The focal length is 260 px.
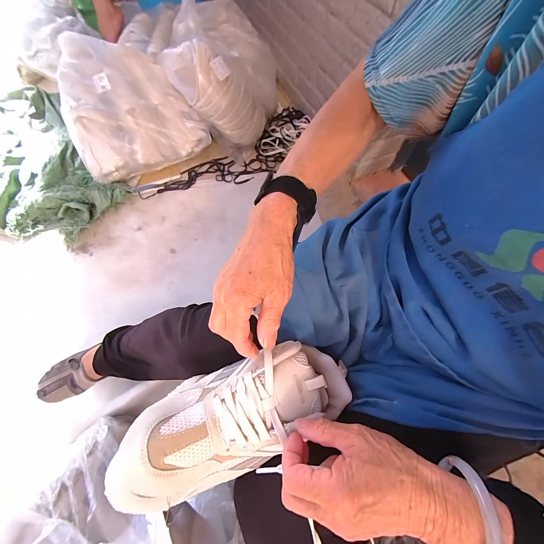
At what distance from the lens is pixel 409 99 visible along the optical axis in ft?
0.832

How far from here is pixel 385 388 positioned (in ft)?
1.016

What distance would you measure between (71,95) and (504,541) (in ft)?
3.979

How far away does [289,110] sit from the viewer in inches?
41.24

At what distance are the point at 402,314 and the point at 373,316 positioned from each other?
46 millimetres

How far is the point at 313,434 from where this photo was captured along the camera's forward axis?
230 millimetres

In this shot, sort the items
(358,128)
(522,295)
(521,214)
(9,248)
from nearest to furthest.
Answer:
(521,214)
(522,295)
(358,128)
(9,248)

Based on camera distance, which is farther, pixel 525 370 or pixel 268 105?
pixel 268 105

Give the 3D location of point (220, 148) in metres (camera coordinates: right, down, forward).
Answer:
(-0.192, -0.453, 0.977)

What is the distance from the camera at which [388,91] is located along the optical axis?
0.258 meters

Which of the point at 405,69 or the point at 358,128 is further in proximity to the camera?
the point at 358,128

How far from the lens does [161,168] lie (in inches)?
37.80

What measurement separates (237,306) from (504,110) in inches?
9.58

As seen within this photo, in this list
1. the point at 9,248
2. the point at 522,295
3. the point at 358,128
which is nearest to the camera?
the point at 522,295

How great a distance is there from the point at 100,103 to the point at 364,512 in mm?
1132

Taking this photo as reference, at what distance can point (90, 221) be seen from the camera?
0.828 m

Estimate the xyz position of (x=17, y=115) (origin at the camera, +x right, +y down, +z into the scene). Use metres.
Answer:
(-1.038, -0.633, 1.079)

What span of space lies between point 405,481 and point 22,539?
0.520 m

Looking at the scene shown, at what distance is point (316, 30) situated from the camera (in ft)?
2.663

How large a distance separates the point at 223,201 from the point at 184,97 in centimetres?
36.3

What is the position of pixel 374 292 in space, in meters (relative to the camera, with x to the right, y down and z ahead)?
(0.125, 0.025, 0.322)

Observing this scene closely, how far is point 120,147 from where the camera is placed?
33.12 inches

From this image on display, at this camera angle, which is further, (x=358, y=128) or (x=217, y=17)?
(x=217, y=17)
